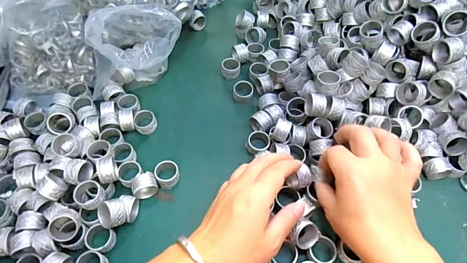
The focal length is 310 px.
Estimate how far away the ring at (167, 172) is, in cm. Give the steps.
Edges: (166, 160), (166, 189)
Real span ≈ 3.4 cm
Span in the image = 189 - 160 = 29 px
Distance = focal length * real span / span in the image = 310 * 3.4 / 29 = 36.3 cm
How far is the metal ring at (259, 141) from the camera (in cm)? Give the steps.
Edges: (245, 143), (270, 143)
Real span ≈ 3.1 cm
Span in the image = 270 - 245 = 25 px
Distance = focal length * real span / span in the image = 310 * 3.1 / 25 = 38.4 cm
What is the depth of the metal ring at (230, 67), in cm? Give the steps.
Edges: (230, 57), (230, 80)
Real span ≈ 3.3 cm
Span in the image = 80 - 57 = 23 px
Distance = focal length * real span / span in the image = 310 * 3.3 / 23 = 44.5 cm
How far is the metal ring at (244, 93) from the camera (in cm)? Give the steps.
Edges: (243, 80), (243, 103)
Real span ≈ 3.2 cm
Span in the image = 103 - 80 = 23 px
Distance = focal length * real span / span in the image = 310 * 3.2 / 23 = 43.1 cm
